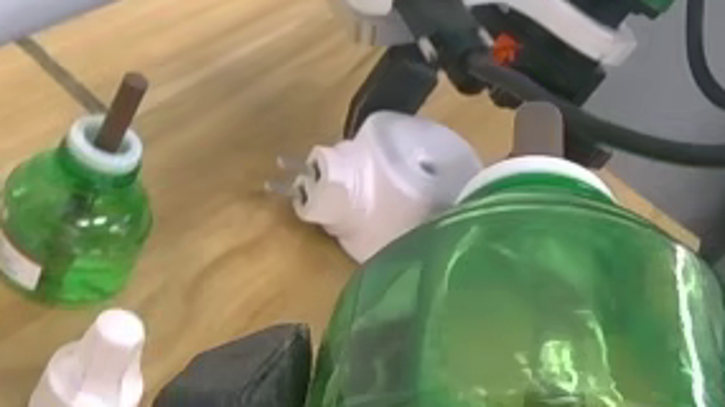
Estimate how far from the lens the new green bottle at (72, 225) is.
310 millimeters
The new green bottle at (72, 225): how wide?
45 millimeters
